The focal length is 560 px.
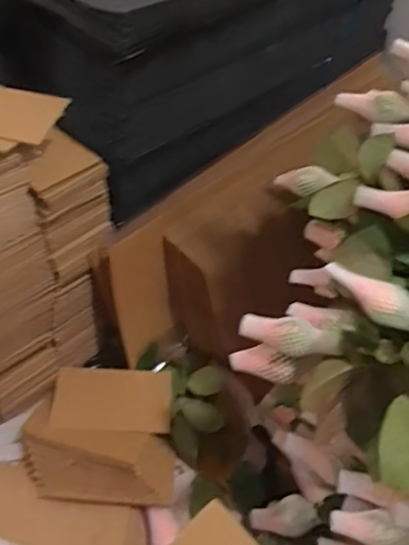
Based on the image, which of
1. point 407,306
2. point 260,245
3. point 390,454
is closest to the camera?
point 390,454

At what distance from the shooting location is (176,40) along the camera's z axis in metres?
0.52

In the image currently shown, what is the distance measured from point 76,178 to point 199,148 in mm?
184

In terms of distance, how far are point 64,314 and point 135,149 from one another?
0.21 m

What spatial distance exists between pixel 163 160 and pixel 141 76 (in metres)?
0.14

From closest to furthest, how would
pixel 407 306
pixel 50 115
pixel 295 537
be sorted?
pixel 407 306 < pixel 50 115 < pixel 295 537

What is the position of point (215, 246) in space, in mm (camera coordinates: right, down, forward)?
(12, -33, 659)

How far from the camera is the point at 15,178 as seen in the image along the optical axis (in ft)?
1.68

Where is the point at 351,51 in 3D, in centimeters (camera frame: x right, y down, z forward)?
(22.5, -33.8, 82.2)

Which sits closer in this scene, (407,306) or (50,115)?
(407,306)

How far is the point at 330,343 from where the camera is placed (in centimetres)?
47.0

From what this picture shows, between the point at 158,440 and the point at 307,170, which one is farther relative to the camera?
the point at 158,440

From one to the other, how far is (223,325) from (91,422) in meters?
0.19

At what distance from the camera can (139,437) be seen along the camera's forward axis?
671 mm

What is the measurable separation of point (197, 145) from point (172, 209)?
0.288 feet

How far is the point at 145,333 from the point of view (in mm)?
718

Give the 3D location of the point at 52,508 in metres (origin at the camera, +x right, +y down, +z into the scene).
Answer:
(-0.160, 0.242, 0.628)

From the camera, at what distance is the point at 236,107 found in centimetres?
70.7

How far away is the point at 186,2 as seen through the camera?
1.635ft

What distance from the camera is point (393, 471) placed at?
0.36 m

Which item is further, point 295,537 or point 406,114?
point 295,537

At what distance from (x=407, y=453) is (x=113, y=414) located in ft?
1.28

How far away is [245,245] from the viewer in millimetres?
658
